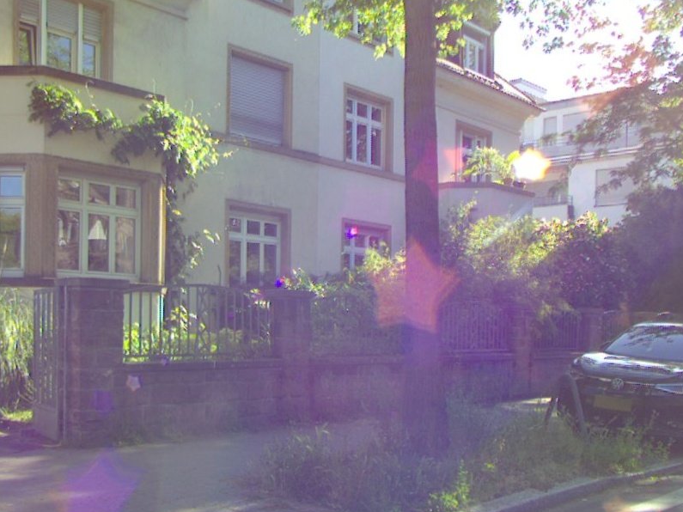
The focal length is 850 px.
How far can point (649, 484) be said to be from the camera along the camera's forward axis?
29.4 feet

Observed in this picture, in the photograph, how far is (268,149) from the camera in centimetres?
1893

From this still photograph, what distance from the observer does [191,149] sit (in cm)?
1467

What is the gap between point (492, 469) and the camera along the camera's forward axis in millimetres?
7839

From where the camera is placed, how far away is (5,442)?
8649 mm

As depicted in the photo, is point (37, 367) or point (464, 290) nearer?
point (37, 367)

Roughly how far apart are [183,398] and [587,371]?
546cm

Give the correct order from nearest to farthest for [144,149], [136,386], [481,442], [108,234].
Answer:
1. [481,442]
2. [136,386]
3. [144,149]
4. [108,234]

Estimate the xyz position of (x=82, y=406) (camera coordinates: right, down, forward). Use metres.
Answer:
(-2.79, 1.55, 8.81)

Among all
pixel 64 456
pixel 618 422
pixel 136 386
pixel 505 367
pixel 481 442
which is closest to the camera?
pixel 64 456

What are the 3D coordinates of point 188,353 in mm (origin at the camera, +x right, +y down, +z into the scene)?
(-1989, 1204, 10847)

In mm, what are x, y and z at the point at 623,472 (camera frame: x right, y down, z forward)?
(2829, 2153, 9211)

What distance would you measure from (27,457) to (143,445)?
147cm

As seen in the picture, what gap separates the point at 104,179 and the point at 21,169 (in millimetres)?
1462

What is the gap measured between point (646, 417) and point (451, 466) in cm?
299

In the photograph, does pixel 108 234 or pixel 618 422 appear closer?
pixel 618 422

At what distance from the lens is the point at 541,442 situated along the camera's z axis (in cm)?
936

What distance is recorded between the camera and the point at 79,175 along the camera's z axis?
13.6 metres

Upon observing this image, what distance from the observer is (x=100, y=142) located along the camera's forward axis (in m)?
13.8

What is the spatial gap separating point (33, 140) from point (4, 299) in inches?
95.8

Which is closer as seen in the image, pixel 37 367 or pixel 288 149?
pixel 37 367

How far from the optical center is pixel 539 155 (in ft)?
146

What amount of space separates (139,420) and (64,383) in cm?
97
